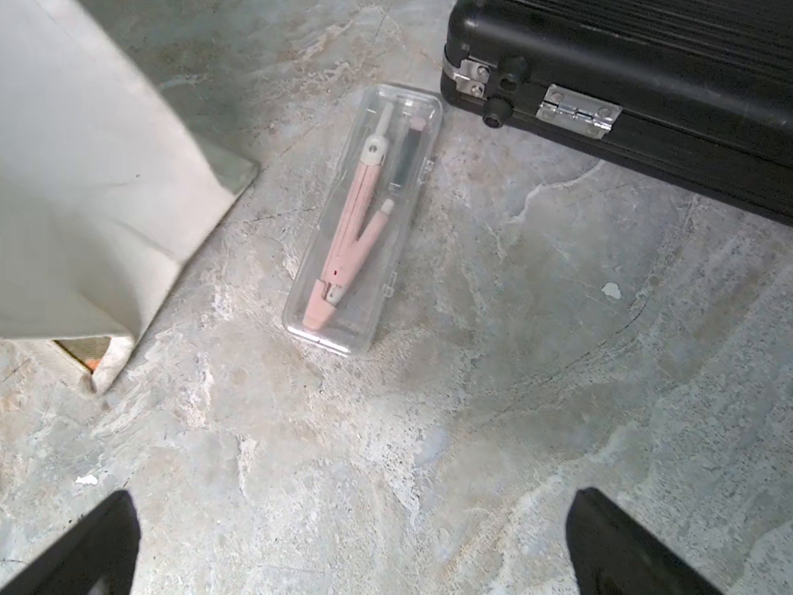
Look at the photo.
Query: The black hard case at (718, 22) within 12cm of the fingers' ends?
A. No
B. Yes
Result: A
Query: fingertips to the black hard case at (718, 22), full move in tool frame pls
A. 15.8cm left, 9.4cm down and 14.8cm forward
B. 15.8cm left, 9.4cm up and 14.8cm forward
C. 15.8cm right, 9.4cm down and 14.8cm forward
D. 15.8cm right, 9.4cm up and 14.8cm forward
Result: D
